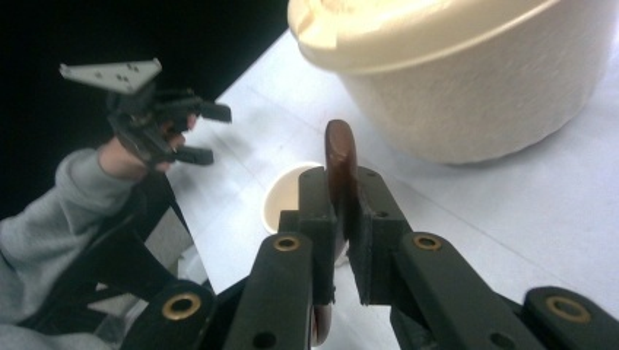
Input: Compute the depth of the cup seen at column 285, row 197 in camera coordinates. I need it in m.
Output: About 0.260 metres.
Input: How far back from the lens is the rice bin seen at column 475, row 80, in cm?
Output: About 16.7 centimetres.
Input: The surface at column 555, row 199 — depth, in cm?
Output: About 20.4 centimetres.
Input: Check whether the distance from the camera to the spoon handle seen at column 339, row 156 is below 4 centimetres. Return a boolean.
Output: False
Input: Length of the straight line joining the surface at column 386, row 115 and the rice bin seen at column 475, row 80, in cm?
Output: About 6.3 centimetres.
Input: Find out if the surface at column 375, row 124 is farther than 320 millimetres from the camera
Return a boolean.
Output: False
